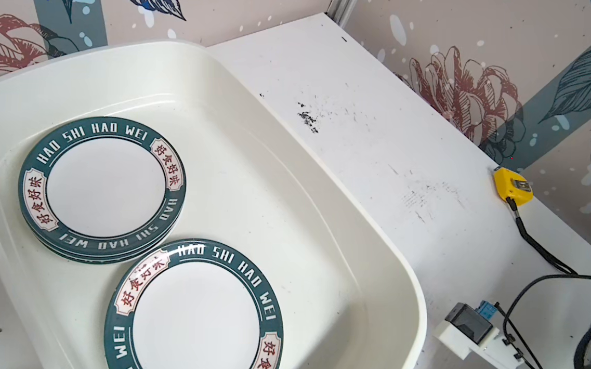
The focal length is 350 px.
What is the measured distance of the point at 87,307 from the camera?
31.5 centimetres

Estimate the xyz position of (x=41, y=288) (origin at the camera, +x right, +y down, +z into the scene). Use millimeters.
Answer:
(-251, 96, 305)

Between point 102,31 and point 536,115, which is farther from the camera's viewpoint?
point 536,115

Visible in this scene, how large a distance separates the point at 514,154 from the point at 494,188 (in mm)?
131

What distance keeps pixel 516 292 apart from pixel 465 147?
268mm

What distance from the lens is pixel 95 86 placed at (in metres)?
0.415

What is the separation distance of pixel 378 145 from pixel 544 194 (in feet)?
1.203

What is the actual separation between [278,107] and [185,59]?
18.3 centimetres

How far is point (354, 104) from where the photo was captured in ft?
2.245

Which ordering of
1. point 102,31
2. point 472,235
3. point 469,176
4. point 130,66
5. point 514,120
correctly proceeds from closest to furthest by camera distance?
point 130,66, point 102,31, point 472,235, point 469,176, point 514,120

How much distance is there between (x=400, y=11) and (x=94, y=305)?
2.569 ft

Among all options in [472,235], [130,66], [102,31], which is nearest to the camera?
[130,66]

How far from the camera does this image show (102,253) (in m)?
0.330

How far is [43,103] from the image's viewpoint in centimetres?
37.0

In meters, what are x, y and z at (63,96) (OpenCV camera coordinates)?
(-0.281, -0.100, 0.388)

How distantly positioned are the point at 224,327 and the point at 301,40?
1.888 ft

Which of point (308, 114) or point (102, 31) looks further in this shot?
point (308, 114)

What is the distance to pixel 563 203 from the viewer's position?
756mm

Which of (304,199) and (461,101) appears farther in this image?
(461,101)

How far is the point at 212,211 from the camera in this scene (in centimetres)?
43.7

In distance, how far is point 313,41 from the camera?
0.761 meters

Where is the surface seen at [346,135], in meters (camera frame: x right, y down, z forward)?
(0.081, -0.078, 0.627)

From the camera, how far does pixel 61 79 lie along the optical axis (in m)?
0.376
